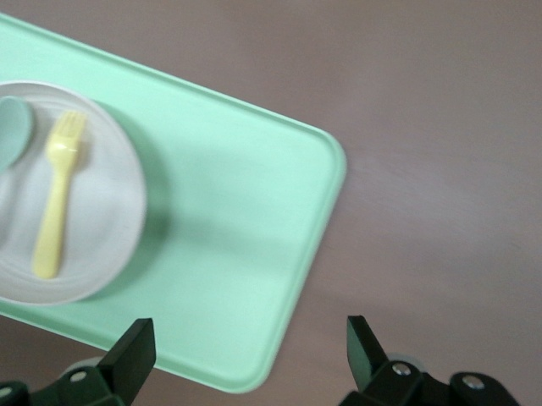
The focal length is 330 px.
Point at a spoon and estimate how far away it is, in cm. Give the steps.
Position in the image: (15, 113)
Edge pixels: (16, 97), (16, 160)
Span in pixels = 160 - 97 = 63 px
Physical span ~ 5.5 cm
Depth = focal length * physical span / span in pixels = 330 * 5.5 / 63 = 28.8 cm
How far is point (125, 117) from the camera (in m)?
0.298
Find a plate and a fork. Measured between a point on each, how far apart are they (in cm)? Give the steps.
Plate: at (107, 196), depth ~ 30.4 cm
Fork: at (63, 148), depth ~ 29.0 cm
Difference in the image plane ~ 5.5 cm
Depth difference = 30.4 - 29.0 = 1.4 cm
Distance = sqrt(difference in the image plane**2 + depth difference**2) = sqrt(5.5**2 + 1.4**2) = 5.7 cm
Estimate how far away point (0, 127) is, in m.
0.286
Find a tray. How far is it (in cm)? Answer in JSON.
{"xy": [243, 178], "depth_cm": 30.1}
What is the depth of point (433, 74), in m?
0.288
